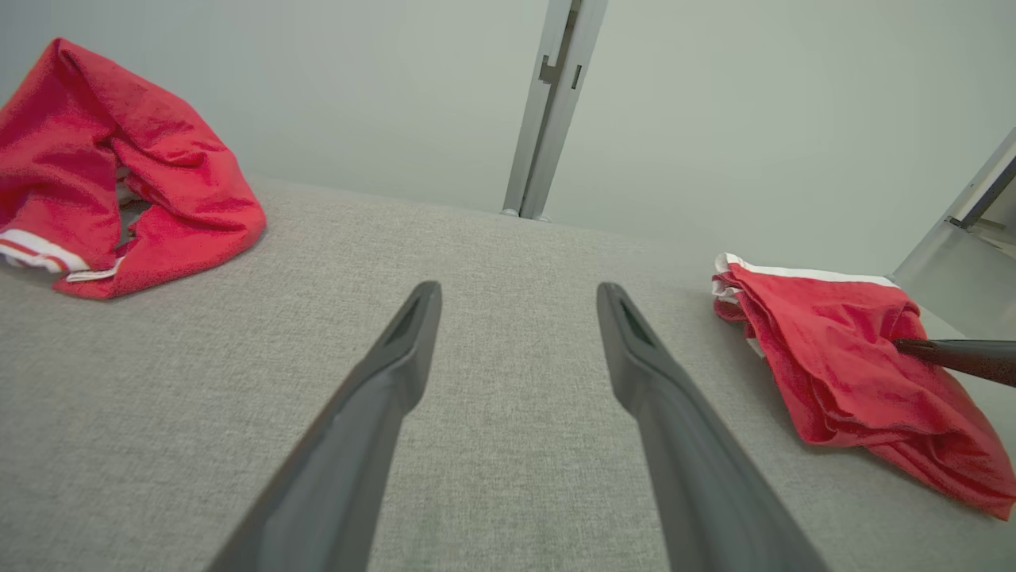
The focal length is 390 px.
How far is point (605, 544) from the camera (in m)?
0.163
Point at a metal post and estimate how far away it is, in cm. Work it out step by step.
Position in the image: (556, 102)
Edges: (527, 99), (574, 111)
Size in the image = √((574 - 527)² + (111 - 99)²) = 49 px
Actual size ≈ 8.0 cm
Depth = focal length × actual size / size in the image = 390 × 8.0 / 49 = 63.7 cm
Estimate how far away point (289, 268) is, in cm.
25.6
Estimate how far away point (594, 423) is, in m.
0.208
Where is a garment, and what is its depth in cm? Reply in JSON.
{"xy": [841, 373], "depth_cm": 23.4}
